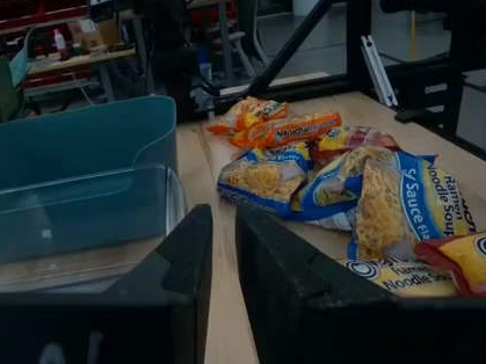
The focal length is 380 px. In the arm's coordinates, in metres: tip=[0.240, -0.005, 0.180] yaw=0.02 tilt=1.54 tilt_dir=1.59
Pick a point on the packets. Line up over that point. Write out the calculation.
Packets: pixel (367, 189)
Spot straight below the gripper: below the picture
Gap right in the picture ≈ 0.124 m
Gap up in the picture ≈ 0.202 m
Picture right, in the arm's axes = (cos(yaw), sin(yaw)) = (cos(0.02), sin(0.02)) = (1.000, 0.020)
Picture up, in the arm's axes = (-sin(yaw), cos(yaw)) = (-0.020, 1.000)
Move = gap right * picture right + gap up * picture up = 0.124 * (1.000, 0.020) + 0.202 * (-0.020, 1.000) = (0.120, 0.204) m
New position = tip + move = (0.240, -0.005) + (0.120, 0.204) = (0.360, 0.199) m
Length of the move = sqrt(0.120^2 + 0.204^2) = 0.237 m
Lined up before moving (within 0.02 m)? 0.237 >= 0.02, so no
